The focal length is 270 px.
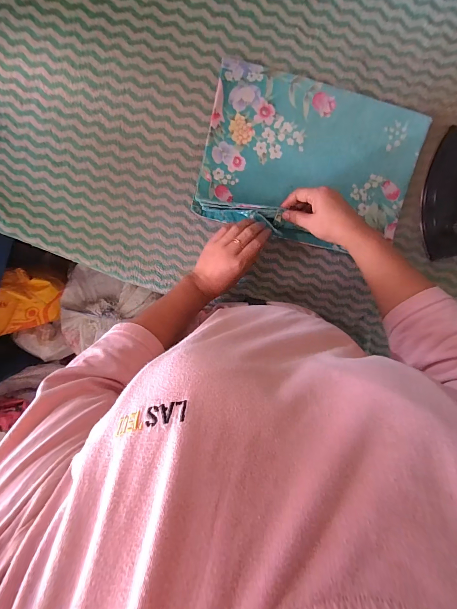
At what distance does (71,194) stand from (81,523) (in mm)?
454

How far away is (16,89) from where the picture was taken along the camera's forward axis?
1.341 ft

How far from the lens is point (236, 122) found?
415 millimetres

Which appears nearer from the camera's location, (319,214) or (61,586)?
(61,586)

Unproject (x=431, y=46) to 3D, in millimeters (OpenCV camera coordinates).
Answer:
(293, -372, 394)

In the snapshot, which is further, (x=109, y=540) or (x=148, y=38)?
(x=148, y=38)

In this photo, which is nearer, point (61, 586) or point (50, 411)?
point (61, 586)

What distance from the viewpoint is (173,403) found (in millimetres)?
158

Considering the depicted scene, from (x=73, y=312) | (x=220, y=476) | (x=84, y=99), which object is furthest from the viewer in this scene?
(x=73, y=312)

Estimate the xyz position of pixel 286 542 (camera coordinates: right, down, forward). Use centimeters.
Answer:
(2.5, 10.2, 11.7)

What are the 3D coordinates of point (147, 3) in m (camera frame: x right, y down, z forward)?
(-0.115, -0.428, 0.389)

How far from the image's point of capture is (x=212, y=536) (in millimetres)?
120

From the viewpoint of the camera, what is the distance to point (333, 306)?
0.47 metres

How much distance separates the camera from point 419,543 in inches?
4.69

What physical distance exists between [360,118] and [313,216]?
18.4cm

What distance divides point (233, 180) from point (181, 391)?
36.5cm

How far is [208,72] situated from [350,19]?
0.21 metres

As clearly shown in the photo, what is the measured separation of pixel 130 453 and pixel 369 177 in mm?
484

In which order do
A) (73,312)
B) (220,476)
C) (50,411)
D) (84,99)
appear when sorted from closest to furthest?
(220,476) → (50,411) → (84,99) → (73,312)

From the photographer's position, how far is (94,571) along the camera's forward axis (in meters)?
0.12

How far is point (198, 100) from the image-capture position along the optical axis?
412mm

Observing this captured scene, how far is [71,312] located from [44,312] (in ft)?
0.42

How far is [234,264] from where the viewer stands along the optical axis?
382 mm
